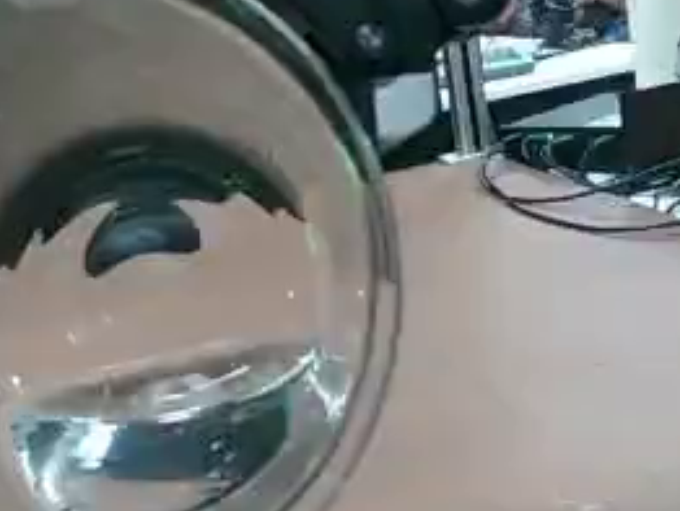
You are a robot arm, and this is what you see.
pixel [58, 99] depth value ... 20.5 centimetres
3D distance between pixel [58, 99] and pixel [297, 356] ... 7.0 centimetres
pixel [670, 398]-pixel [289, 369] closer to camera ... Pixel [289, 369]
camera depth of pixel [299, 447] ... 19.6 centimetres
